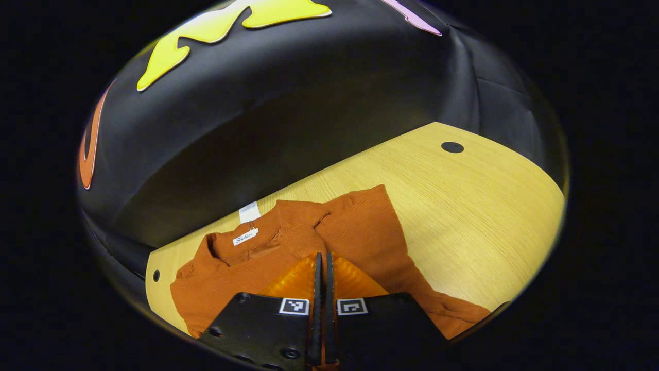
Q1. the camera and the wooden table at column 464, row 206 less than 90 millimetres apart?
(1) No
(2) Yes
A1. 1

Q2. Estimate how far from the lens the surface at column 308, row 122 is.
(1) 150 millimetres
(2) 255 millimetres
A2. 2

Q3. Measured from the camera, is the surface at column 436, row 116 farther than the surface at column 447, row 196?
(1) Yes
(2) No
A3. 1

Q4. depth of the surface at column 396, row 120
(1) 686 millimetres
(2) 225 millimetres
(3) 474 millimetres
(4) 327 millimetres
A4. 4

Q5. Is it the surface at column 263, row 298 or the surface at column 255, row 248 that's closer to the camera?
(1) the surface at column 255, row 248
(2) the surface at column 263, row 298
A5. 2

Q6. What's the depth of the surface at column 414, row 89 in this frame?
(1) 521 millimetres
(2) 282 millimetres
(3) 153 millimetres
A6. 2

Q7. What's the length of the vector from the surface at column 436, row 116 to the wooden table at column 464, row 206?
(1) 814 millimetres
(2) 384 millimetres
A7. 2

